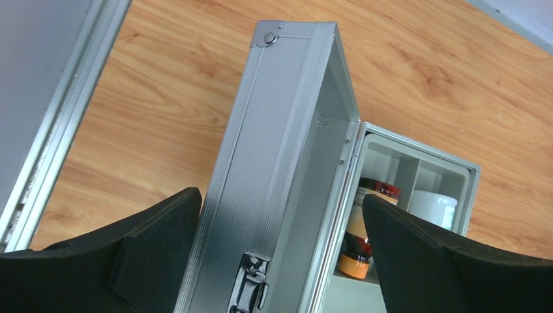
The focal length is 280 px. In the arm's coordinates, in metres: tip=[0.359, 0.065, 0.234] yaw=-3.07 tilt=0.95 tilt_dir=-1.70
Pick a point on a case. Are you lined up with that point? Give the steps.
Case: at (269, 178)
Going straight down, the gripper lands at: (280, 194)
Offset right in the picture ~ -0.009 m
Offset up in the picture ~ 0.009 m
Picture right, in the arm's axes = (cos(yaw), sin(yaw)) = (cos(-3.07), sin(-3.07)) = (-0.997, -0.072)
Picture up, in the arm's axes = (-sin(yaw), cos(yaw)) = (0.072, -0.997)
Move = offset right * picture right + offset up * picture up = -0.009 * (-0.997, -0.072) + 0.009 * (0.072, -0.997) = (0.010, -0.008) m
Target = tip + move = (0.359, 0.065) + (0.010, -0.008) = (0.369, 0.057) m
Length of the move = sqrt(0.010**2 + (-0.008)**2) = 0.013 m
Lined up (within 0.02 m)? 0.013 < 0.02, so yes
